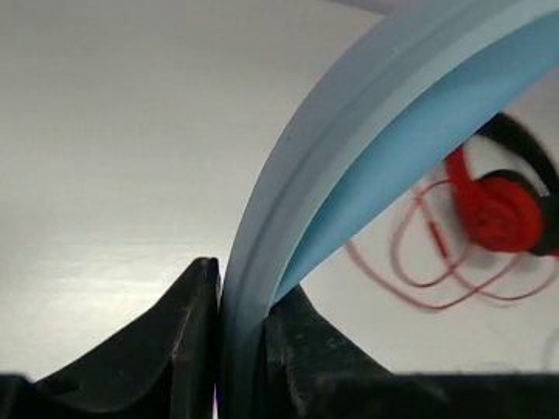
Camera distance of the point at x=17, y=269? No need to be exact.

44 cm

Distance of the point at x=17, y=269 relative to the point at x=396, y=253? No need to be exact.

36 cm

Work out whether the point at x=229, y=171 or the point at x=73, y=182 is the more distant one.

the point at x=229, y=171

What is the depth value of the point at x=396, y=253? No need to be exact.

63 cm

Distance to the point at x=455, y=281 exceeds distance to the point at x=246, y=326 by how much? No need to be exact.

54 cm

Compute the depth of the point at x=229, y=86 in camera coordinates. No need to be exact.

59 cm

